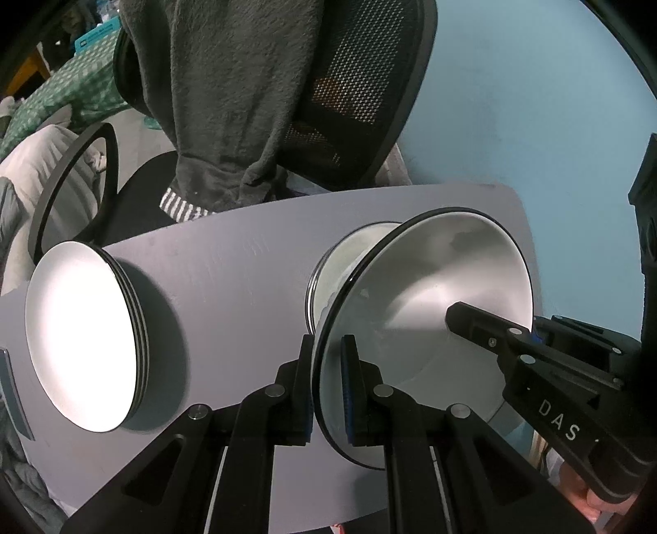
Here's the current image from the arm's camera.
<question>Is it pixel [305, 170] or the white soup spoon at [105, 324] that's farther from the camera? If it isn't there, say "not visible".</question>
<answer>not visible</answer>
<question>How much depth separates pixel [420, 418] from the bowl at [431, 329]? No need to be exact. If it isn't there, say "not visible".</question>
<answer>92 millimeters</answer>
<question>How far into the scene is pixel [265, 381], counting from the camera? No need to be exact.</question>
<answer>173 millimeters</answer>
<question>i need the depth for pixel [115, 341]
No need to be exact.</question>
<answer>133 millimeters</answer>
